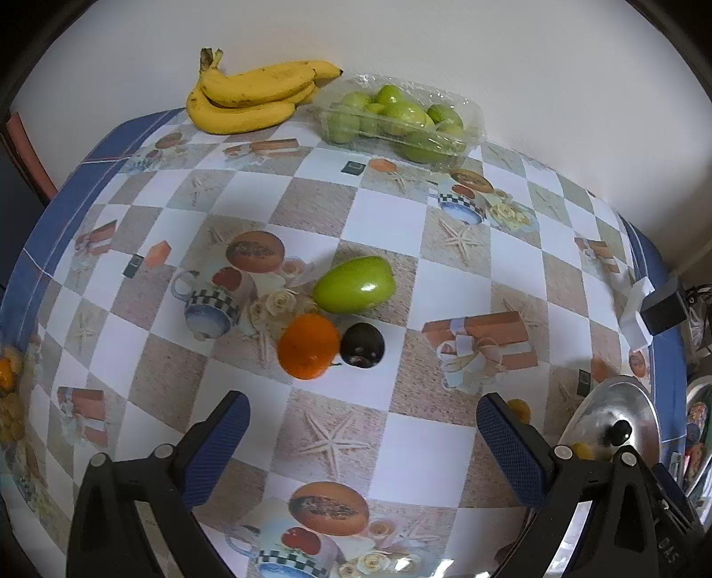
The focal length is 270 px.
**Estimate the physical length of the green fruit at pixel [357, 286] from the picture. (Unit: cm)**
5.3 centimetres

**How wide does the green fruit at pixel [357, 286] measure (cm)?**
3.3 centimetres

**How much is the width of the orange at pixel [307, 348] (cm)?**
3.1 centimetres

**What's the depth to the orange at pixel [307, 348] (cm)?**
14.8 centimetres

